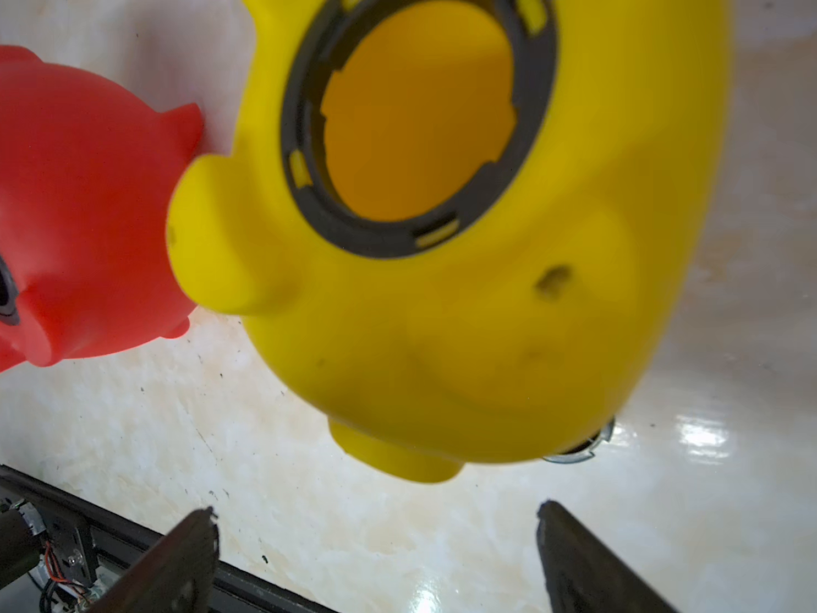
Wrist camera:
- If the camera's far clipping plane were pulled steadily inward, which of the yellow piggy bank near (442, 225) or the red piggy bank near (42, 163) would get clipped first?
1. the red piggy bank
2. the yellow piggy bank
- 1. the red piggy bank
- Does reaching the yellow piggy bank near (442, 225) with the camera take a longer move than reaching the red piggy bank near (42, 163)?
1. yes
2. no
- 2. no
- After turning the image 90 degrees counterclockwise, is the yellow piggy bank near (442, 225) above or below the red piggy bank near (42, 163)?
1. below
2. above
- 2. above
- To carry something from the red piggy bank near (42, 163) over to the yellow piggy bank near (442, 225), which direction in the camera image does the arm travel, left or right?
1. left
2. right
- 2. right
